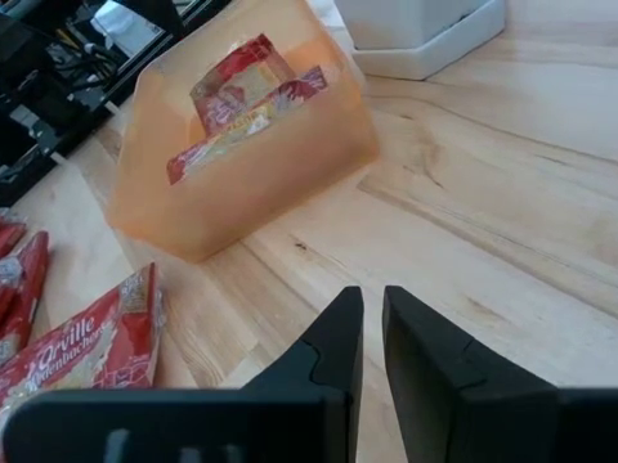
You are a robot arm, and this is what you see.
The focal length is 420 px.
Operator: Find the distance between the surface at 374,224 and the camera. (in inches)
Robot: 9.7 inches
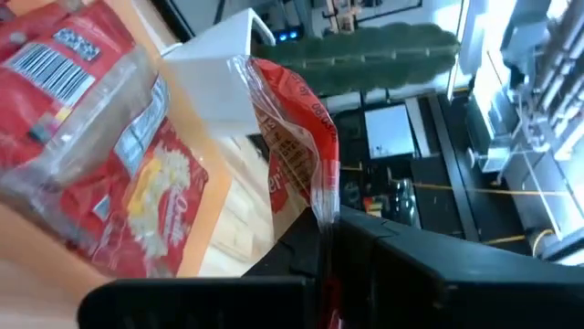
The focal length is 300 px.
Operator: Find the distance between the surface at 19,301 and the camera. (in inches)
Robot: 8.6 inches
